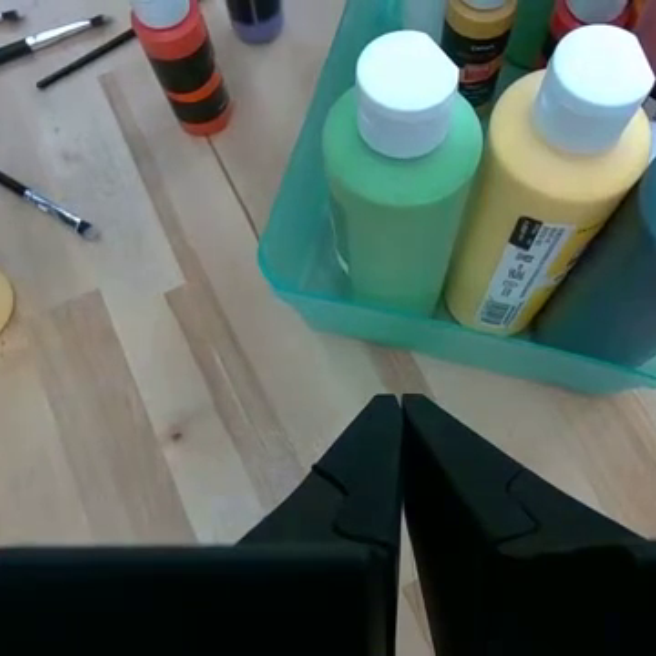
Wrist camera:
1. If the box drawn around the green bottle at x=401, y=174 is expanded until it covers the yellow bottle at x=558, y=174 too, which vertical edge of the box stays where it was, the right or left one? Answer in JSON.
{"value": "left"}
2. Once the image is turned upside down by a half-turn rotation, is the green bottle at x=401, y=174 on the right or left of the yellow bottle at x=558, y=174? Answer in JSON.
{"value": "right"}
